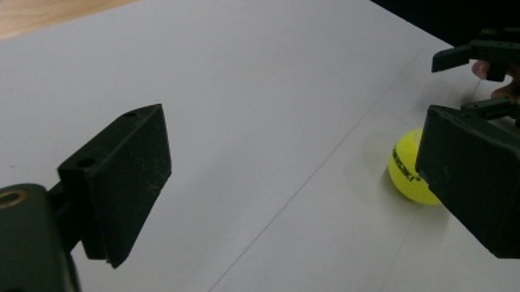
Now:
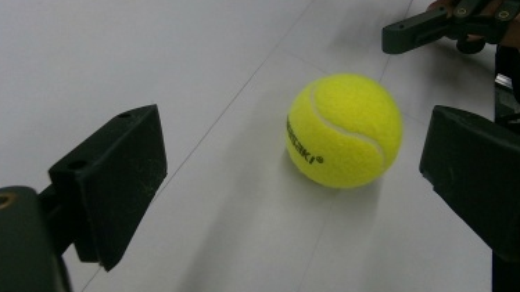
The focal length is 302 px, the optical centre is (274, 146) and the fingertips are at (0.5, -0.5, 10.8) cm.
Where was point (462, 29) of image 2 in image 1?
out of view
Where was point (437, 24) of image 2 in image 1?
[503, 107]
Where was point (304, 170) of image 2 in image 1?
[402, 187]
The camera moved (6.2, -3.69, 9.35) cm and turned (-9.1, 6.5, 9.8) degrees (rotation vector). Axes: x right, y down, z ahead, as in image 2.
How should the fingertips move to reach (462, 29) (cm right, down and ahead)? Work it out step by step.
In image 1: out of view, so can't triangulate
Estimated depth ≈ 19.9 cm
Right of the camera = (x - centre x) × depth / focal length = (462 - 274) × 19.9 / 302 = 12.4 cm
Down from the camera = (y - centre y) × depth / focal length = (29 - 146) × 19.9 / 302 = -7.7 cm
Offset = (right, down, depth) - fingertips = (12.4, -7.7, 19.9) - (0.5, -0.5, 10.8) = (11.9, -7.2, 9.1) cm
Between the fingers? no
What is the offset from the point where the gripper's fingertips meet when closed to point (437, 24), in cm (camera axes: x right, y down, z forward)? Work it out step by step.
In image 1: (503, 107)
Lens distortion: small, but the shift is too small to rely on once the turn is undone
Estimated depth ≈ 20.1 cm
Right of the camera ≈ 11.0 cm
Down from the camera ≈ -8.3 cm
Offset = (right, down, depth) - fingertips = (11.0, -8.3, 20.1) - (0.5, -0.5, 10.8) = (10.5, -7.8, 9.3) cm
Between the fingers? no
